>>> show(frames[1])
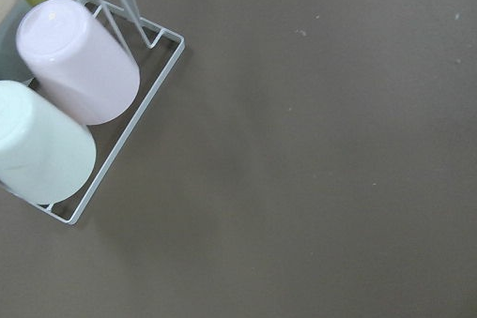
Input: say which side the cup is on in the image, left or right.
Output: Left.
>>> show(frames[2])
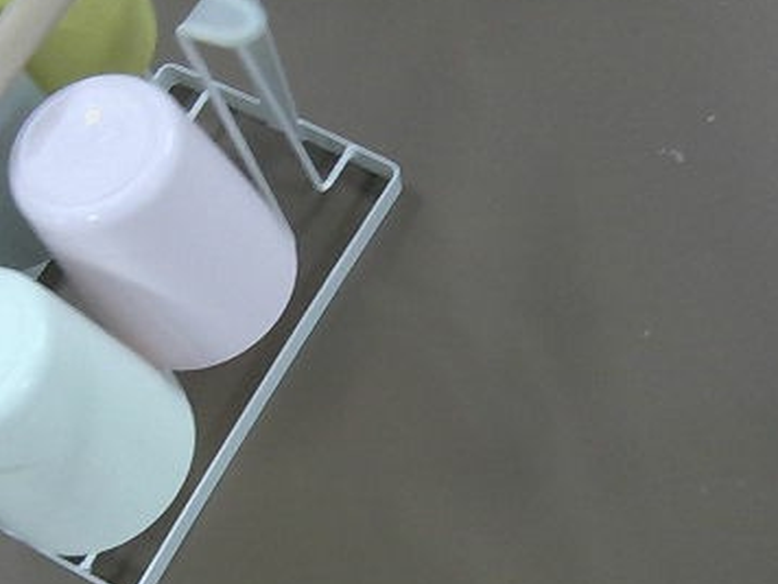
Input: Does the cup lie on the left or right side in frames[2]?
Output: Left.
